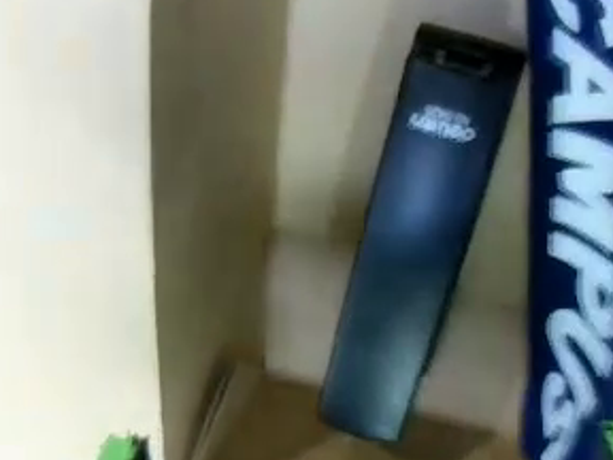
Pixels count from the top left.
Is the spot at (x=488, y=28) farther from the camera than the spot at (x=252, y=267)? No.
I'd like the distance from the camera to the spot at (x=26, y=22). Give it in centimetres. 15.8 cm.
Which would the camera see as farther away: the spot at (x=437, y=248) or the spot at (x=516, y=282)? The spot at (x=516, y=282).
